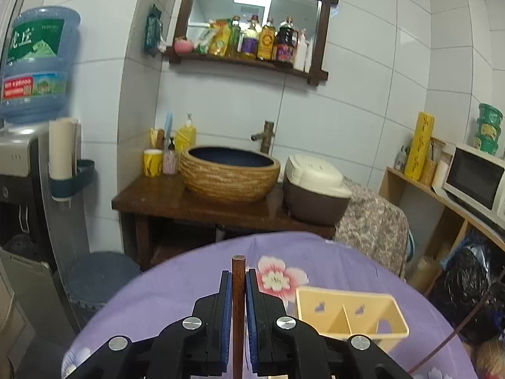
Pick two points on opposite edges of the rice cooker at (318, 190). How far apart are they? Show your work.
Physical size ≈ 23.3 cm
Edges: (282, 184), (350, 197)
Apparent size = √((350 - 282)² + (197 - 184)²) = 69 px
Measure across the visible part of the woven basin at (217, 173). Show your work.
Physical size ≈ 33.7 cm
Edges: (180, 167), (275, 182)
Apparent size = √((275 - 180)² + (182 - 167)²) = 96 px
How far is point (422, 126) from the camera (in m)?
0.875
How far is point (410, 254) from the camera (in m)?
1.001
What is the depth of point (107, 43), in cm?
54.8
